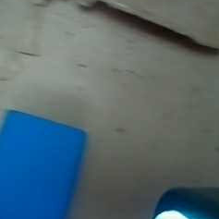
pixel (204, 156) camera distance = 144mm
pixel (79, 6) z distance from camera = 142mm
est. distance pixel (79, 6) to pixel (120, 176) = 79mm
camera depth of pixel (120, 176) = 135mm
